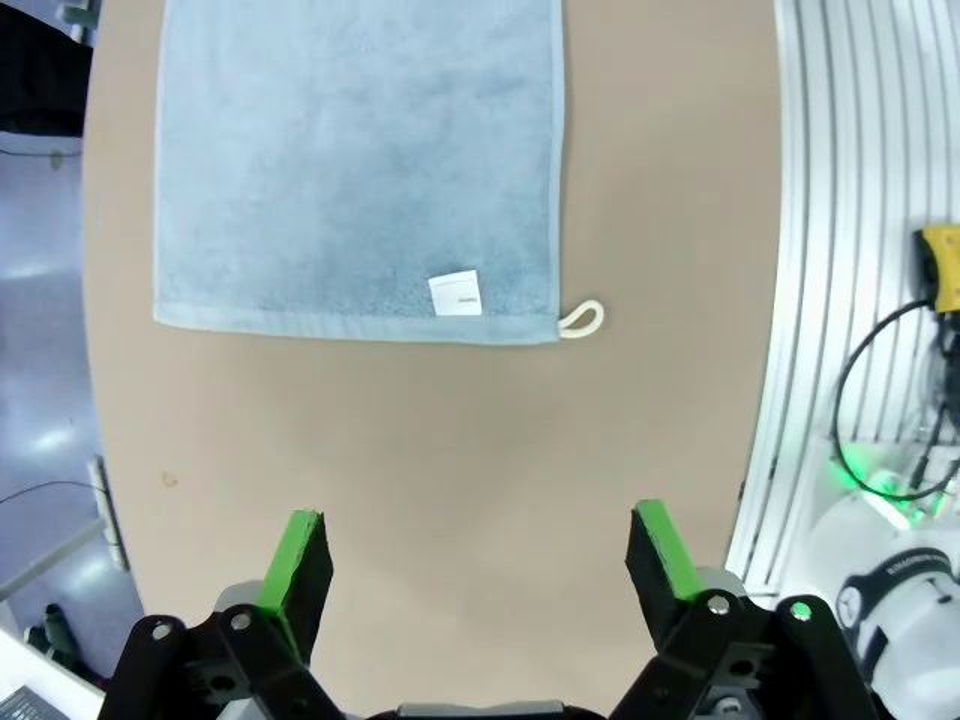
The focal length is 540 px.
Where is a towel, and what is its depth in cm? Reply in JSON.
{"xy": [362, 150], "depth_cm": 35.3}
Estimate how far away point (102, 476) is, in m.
1.686
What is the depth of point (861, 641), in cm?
34.4
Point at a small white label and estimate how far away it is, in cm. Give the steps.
Location: (455, 291)
Edge pixels: (432, 299), (478, 292)
Apparent size = √((478 − 432)² + (299 − 292)²) = 47 px
Actual size ≈ 3.2 cm
Distance from the camera = focal length × actual size ÷ apparent size = 540 × 3.2 ÷ 47 = 36.8 cm
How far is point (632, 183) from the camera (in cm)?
32.7
